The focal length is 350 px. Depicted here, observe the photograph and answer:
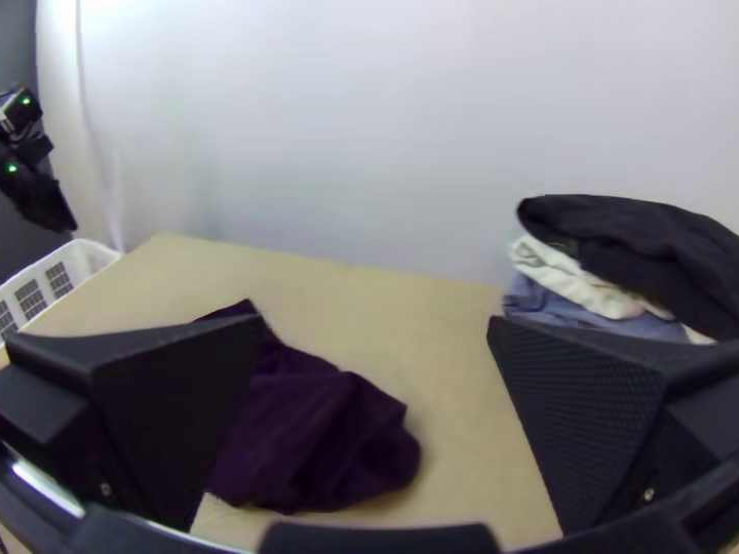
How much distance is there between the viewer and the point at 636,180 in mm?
454

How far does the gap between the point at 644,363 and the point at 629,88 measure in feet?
1.912

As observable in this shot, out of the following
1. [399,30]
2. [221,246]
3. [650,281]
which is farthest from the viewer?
[221,246]

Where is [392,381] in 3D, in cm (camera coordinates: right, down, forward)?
(2.7, 12.7, 41.4)

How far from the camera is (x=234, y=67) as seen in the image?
0.602 metres

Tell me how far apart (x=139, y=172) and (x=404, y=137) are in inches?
32.33

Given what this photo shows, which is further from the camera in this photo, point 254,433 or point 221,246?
point 221,246

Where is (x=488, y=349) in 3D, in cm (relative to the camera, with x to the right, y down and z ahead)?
(15.4, 9.8, 44.0)

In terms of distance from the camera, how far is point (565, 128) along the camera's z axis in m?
0.464

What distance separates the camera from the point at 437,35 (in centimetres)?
45.6

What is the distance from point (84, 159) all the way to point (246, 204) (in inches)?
32.70

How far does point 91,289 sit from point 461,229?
81.5cm

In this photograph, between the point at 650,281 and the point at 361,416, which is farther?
the point at 361,416

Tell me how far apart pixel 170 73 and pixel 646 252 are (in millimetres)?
965

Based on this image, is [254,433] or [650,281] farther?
[254,433]

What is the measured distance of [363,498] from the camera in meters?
0.275

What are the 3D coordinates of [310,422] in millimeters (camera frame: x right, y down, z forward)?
(-50, 125, 281)

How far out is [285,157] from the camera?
678mm

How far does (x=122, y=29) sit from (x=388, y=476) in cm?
116.4

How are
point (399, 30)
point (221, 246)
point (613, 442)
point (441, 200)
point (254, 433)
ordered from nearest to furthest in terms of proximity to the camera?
point (613, 442)
point (254, 433)
point (399, 30)
point (441, 200)
point (221, 246)

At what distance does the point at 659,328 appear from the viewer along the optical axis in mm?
240

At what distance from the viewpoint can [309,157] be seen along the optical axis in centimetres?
66.0

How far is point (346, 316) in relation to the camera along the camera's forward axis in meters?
0.526
